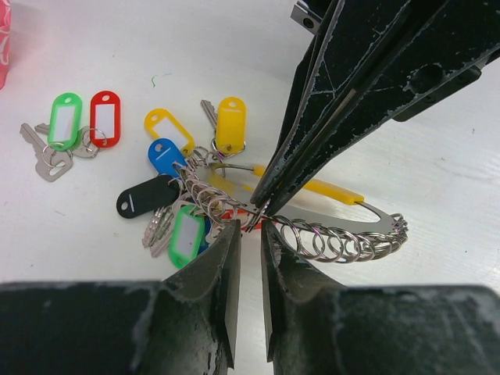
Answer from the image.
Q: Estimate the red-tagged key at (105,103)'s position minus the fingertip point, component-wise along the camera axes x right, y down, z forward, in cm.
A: [-11.5, -8.4, 8.7]
